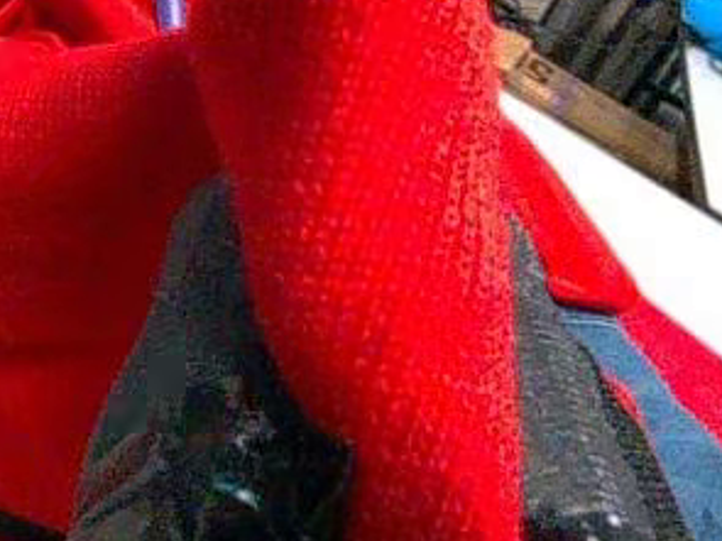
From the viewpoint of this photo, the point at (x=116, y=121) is 97 mm away.
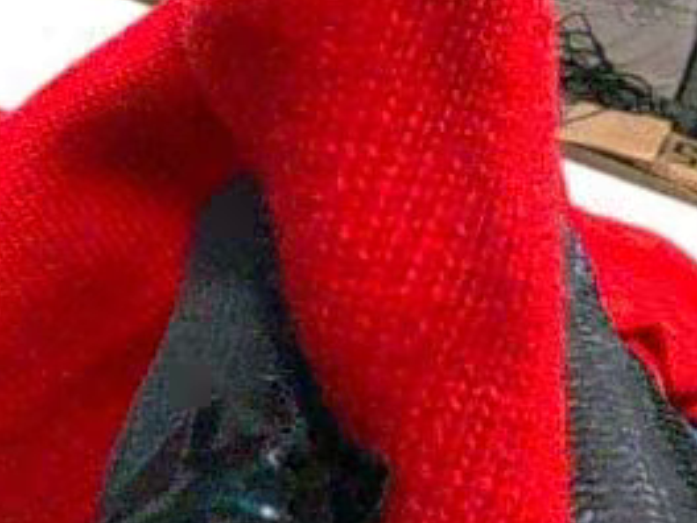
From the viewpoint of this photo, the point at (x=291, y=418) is 60 mm away.
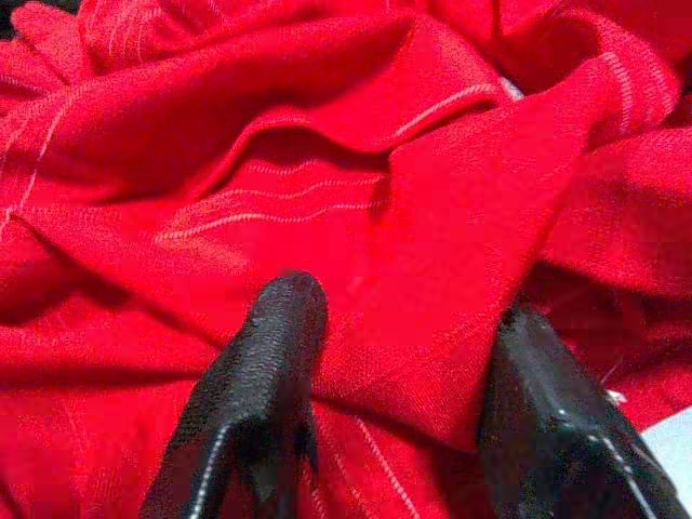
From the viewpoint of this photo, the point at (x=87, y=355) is 100 mm away.
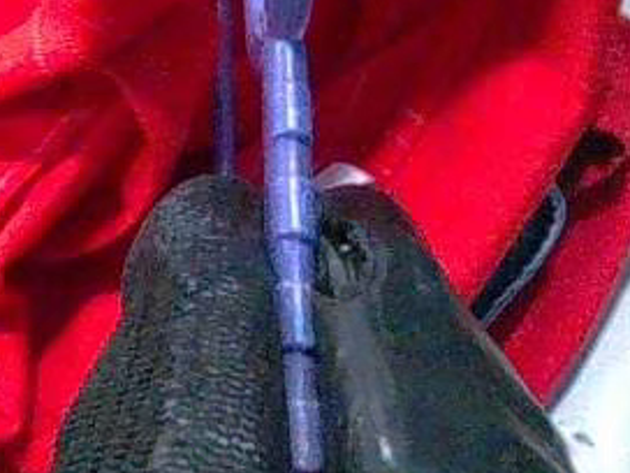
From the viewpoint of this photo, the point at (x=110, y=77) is 168 mm away.
